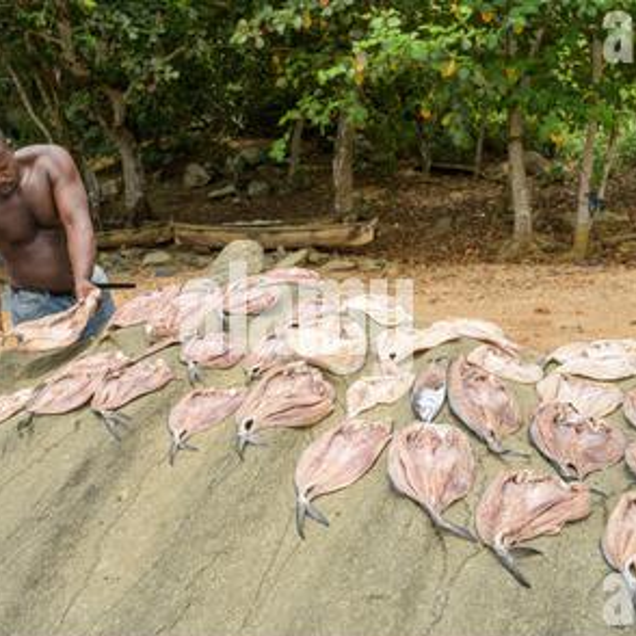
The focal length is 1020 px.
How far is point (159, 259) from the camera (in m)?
9.95
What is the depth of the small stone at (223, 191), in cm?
1291.8
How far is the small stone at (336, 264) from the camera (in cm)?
919.5
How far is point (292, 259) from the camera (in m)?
8.79
